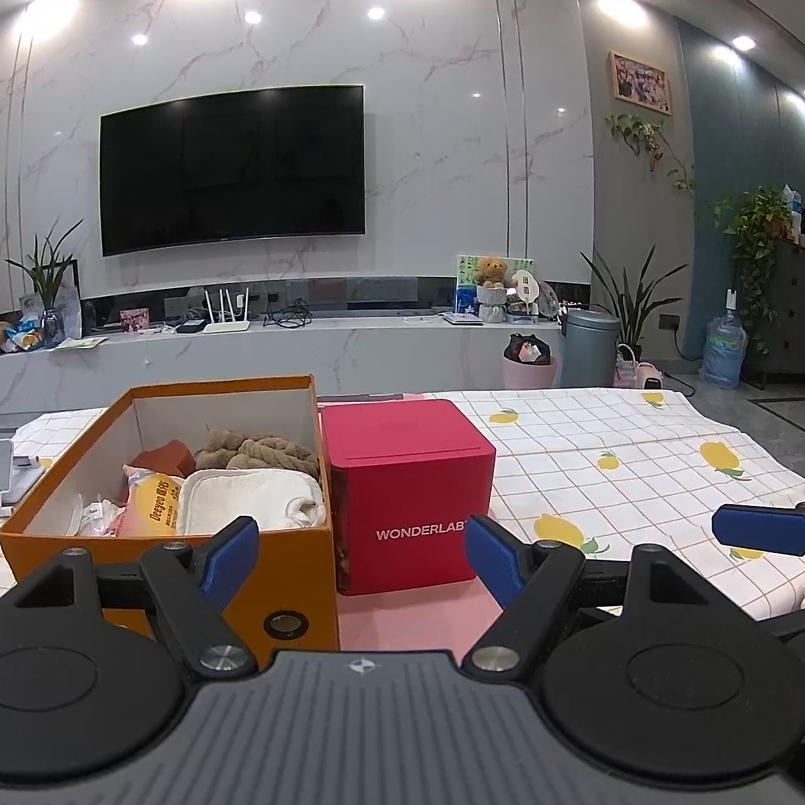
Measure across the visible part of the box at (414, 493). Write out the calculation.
Physical size: about 11.0 cm
Edges: (332, 501), (491, 486)
Size in pixels = sqrt((491 - 332)^2 + (501 - 486)^2) = 160 px
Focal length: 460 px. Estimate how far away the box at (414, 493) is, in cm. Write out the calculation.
Depth = focal length * physical size / size in pixels = 460 * 11.0 / 160 = 31.6 cm
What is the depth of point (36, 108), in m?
1.500
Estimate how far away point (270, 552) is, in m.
0.223
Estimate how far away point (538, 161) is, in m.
1.833
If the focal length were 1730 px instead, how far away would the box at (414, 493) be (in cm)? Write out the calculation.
Depth = focal length * physical size / size in pixels = 1730 * 11.0 / 160 = 118.9 cm
